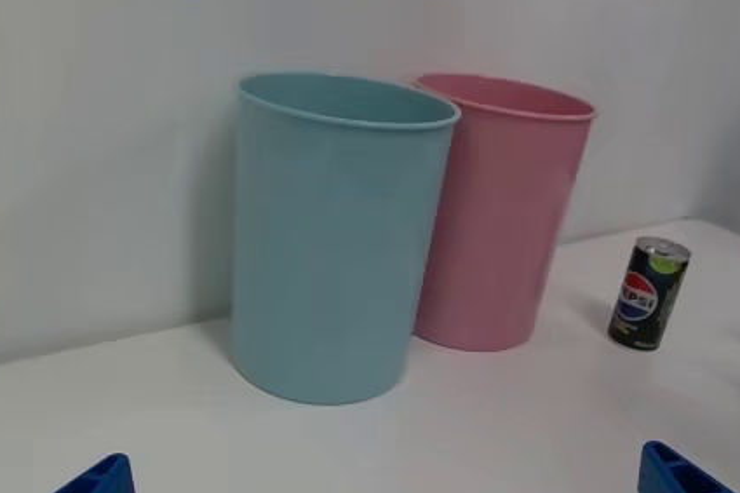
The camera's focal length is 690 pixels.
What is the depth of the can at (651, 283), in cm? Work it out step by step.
Physical size ≈ 10.9 cm
Edges: (630, 347), (666, 240)
Size in pixels = √((666 - 630)² + (347 - 240)²) = 113 px
Distance = focal length · physical size / size in pixels = 690 · 10.9 / 113 = 66.6 cm
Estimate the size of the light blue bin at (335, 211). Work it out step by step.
Physical size ≈ 26.6 cm
Edges: (312, 401), (352, 79)
Size in pixels = √((352 - 312)² + (401 - 79)²) = 324 px
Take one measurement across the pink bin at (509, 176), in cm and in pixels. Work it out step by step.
Physical size ≈ 25.5 cm
Edges: (504, 347), (505, 81)
Size in pixels = √((505 - 504)² + (347 - 81)²) = 266 px
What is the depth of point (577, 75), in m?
0.776
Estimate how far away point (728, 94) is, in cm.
98.3
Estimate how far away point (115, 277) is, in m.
0.544
